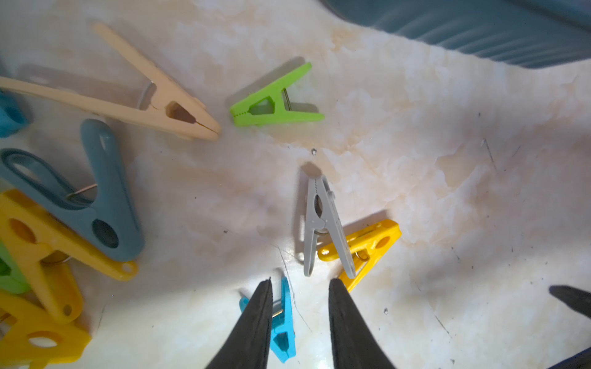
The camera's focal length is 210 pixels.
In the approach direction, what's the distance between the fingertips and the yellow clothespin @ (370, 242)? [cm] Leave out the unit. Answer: 3.5
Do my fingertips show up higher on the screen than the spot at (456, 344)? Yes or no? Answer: yes
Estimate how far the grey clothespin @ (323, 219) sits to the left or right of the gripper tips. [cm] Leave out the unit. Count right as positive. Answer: +1.5
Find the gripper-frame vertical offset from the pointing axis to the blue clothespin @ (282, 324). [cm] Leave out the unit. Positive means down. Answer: +3.9
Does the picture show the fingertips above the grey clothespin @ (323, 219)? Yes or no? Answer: no
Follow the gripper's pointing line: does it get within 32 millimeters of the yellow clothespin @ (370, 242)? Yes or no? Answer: no
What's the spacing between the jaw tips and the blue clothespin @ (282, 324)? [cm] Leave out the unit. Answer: 4.1
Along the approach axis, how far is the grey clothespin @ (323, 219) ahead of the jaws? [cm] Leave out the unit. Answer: 3.4
